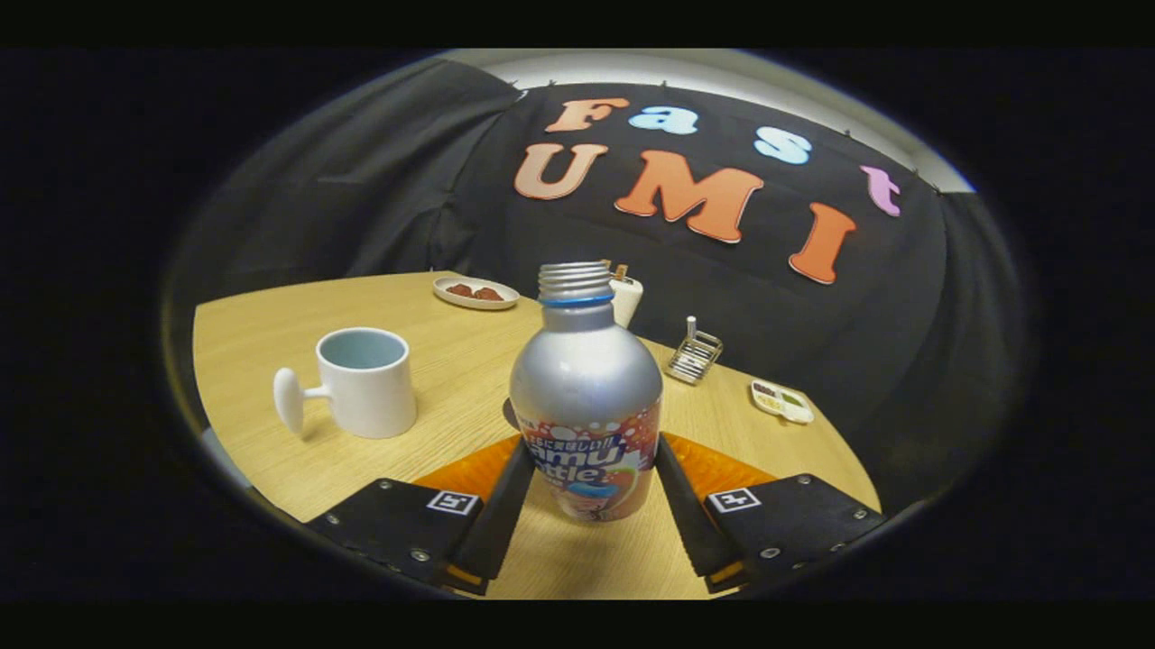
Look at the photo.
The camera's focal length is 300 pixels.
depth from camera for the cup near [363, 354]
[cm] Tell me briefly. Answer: The depth is 20.7 centimeters.
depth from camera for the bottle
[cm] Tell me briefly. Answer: The depth is 10.2 centimeters.
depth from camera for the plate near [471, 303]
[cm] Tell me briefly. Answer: The depth is 55.3 centimeters.
